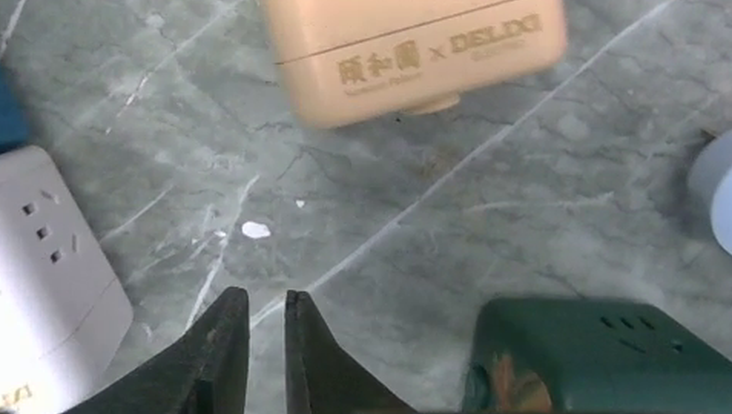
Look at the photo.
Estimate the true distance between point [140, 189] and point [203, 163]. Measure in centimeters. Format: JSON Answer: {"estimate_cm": 2.0}
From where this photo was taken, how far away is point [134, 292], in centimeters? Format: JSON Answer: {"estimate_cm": 19.5}
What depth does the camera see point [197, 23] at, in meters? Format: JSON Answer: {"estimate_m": 0.176}
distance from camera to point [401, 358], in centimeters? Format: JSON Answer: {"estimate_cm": 21.8}
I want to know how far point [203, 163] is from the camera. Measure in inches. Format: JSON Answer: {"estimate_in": 7.4}
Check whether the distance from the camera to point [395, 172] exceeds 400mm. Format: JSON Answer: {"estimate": false}
